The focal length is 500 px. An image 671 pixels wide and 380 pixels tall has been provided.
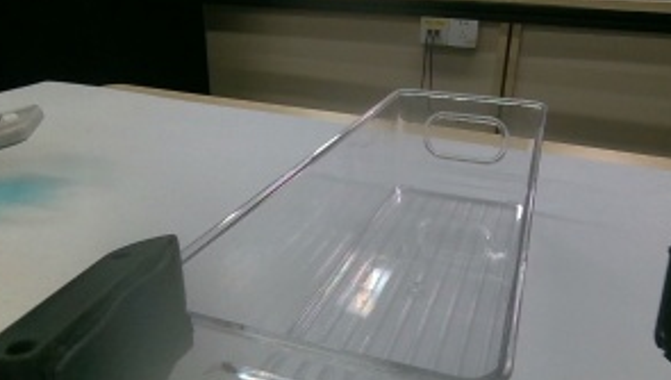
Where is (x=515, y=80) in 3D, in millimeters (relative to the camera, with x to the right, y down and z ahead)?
(538, -326, 1458)

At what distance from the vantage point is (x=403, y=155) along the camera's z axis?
35.3cm

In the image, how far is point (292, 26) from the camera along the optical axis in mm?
1638

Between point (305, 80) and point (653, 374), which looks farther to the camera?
point (305, 80)

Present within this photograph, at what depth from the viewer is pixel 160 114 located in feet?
1.79

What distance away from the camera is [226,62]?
177.9 cm

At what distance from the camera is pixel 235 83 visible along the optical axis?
179.8 cm

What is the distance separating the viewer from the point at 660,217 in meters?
0.32

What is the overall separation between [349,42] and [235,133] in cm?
117.7

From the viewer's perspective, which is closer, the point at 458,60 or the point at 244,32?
the point at 458,60

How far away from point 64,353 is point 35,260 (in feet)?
0.88

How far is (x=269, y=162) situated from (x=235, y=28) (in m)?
1.42

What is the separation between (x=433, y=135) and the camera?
34.1 centimetres

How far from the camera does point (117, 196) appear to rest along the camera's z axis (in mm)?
365

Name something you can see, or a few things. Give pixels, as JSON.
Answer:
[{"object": "long clear tray", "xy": [524, 233]}]

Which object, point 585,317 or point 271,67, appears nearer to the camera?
point 585,317

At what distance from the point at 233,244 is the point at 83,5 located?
1.12 metres

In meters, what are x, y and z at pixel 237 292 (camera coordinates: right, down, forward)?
(-0.036, 0.038, 0.183)
